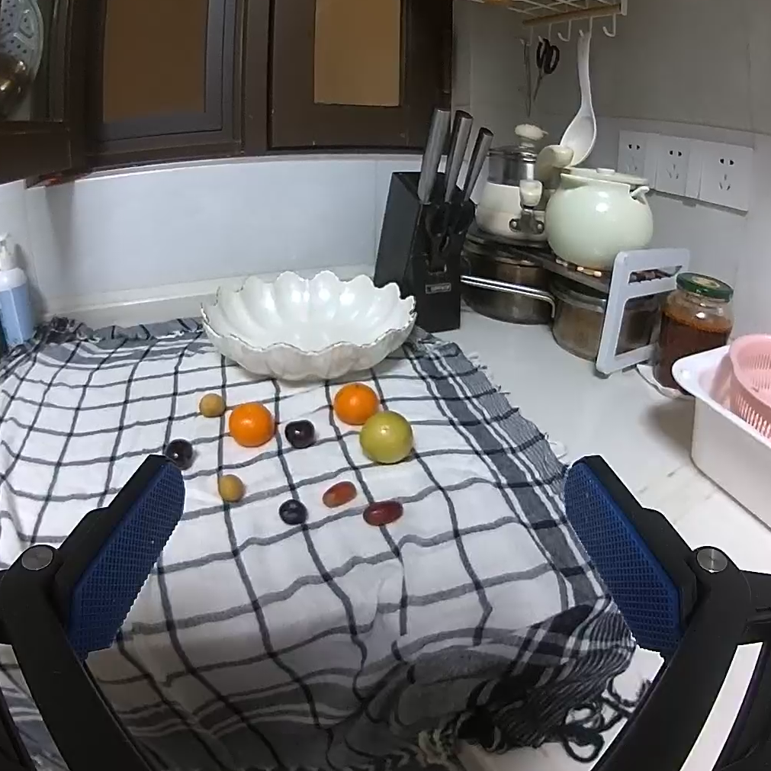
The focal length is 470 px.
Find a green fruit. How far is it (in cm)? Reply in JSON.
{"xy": [387, 438], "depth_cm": 40.4}
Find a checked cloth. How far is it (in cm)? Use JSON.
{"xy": [331, 648], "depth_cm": 25.3}
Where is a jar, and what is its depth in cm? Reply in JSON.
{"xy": [695, 314], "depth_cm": 49.2}
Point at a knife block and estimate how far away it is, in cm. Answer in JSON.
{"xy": [407, 259], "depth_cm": 67.0}
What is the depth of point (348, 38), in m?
0.758
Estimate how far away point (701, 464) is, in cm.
37.5
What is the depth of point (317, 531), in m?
0.338
